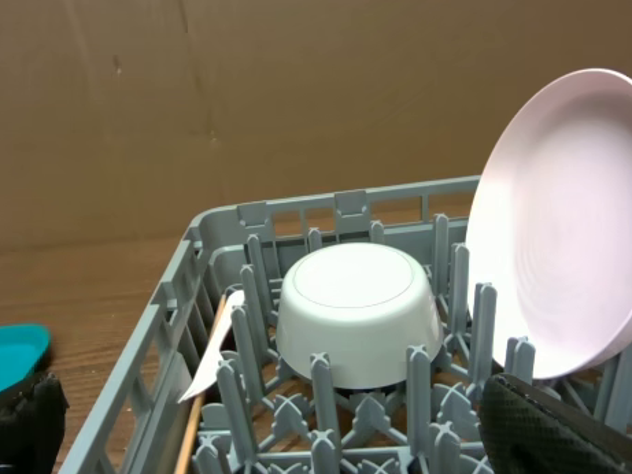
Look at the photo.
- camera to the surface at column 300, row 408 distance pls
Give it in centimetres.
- About 29.6 centimetres.
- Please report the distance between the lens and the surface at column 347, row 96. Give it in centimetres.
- About 55.6 centimetres.
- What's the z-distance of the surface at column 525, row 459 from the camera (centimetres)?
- About 8.4 centimetres.
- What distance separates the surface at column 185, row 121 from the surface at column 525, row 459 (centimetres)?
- About 56.1 centimetres.
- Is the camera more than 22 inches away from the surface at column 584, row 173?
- No.
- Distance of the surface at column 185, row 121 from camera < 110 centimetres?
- Yes.
